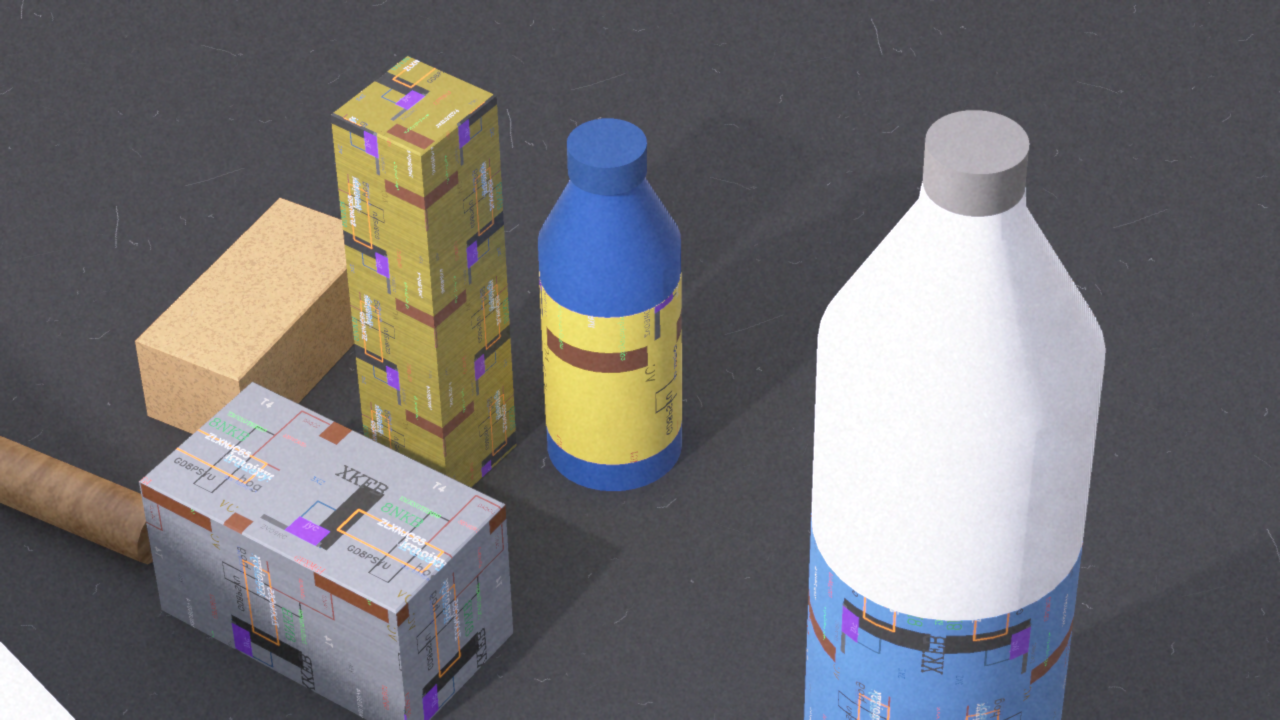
what is distance of the surface at 1095,515 to the camera 1191 millimeters.
Which sits further from the lens, the surface at 378,248 or the bottle seen at 952,453? The surface at 378,248.
Tell me the distance between the camera and the box seen at 252,320. 1219 millimeters.
